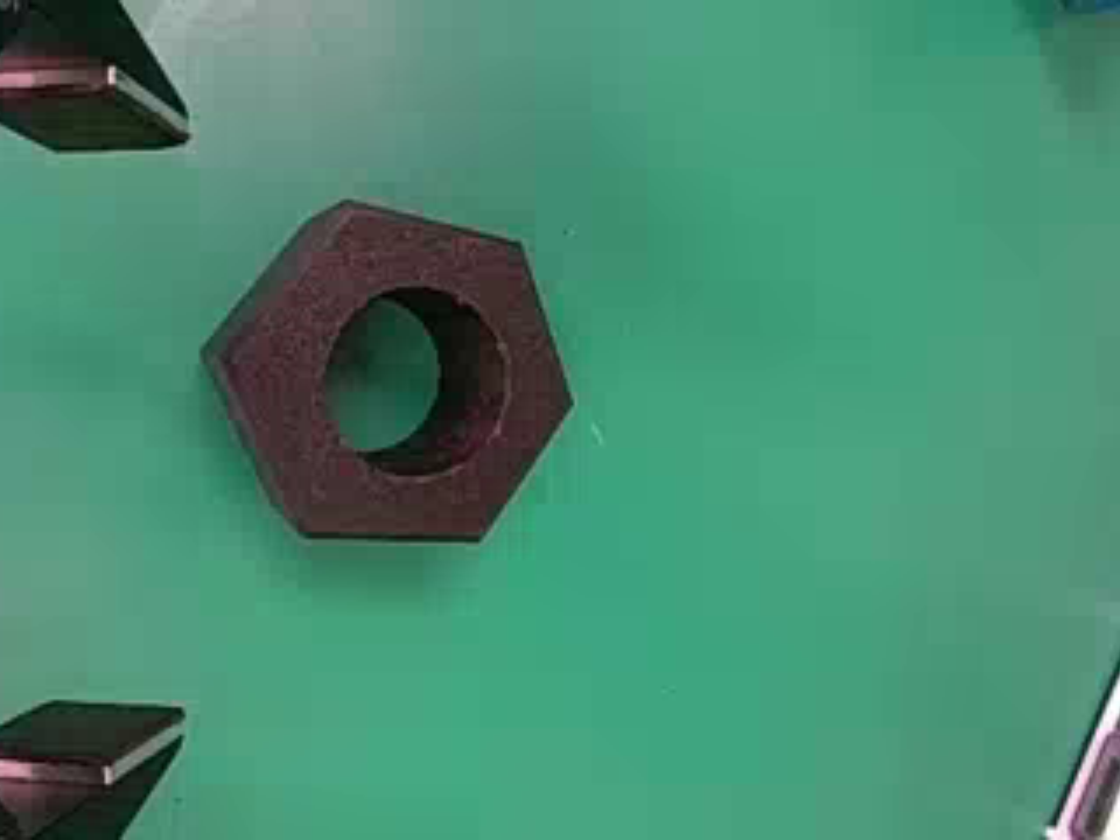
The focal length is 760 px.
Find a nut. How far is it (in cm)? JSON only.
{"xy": [428, 488], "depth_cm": 21.0}
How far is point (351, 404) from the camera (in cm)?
24.1
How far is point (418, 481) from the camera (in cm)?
20.9
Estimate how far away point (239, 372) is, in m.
0.183
